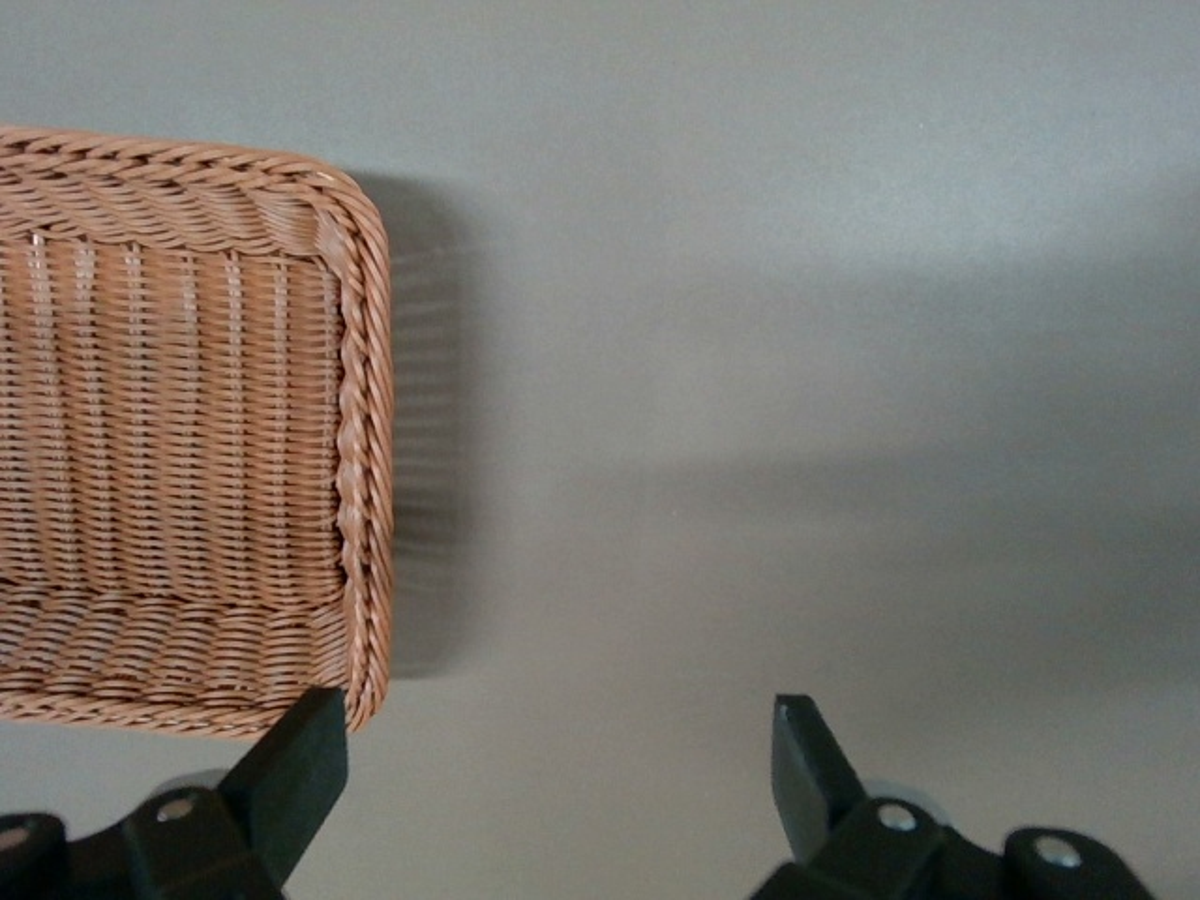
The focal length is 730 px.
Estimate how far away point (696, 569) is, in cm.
37.1
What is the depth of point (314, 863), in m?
0.412
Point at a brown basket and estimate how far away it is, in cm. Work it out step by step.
Location: (197, 357)
Endpoints: (195, 145), (195, 732)
Apparent size = 732 - 145 = 587 px
Real size: about 24.7 cm
Depth = focal length * real size / apparent size = 730 * 24.7 / 587 = 30.7 cm
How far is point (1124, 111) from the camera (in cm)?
32.0
